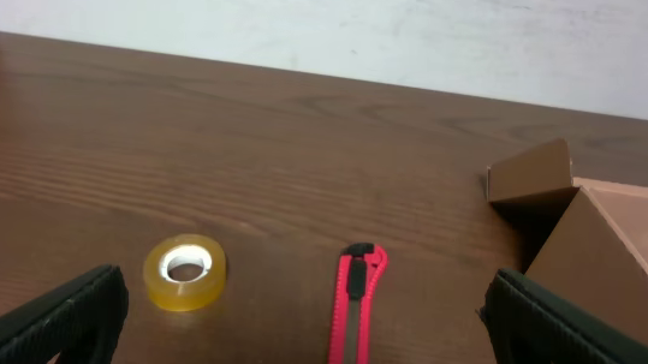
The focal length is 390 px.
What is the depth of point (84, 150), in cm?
40.2
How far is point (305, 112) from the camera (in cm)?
51.2
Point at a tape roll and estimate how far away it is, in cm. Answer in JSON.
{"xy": [189, 248], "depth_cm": 28.9}
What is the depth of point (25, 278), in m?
0.27
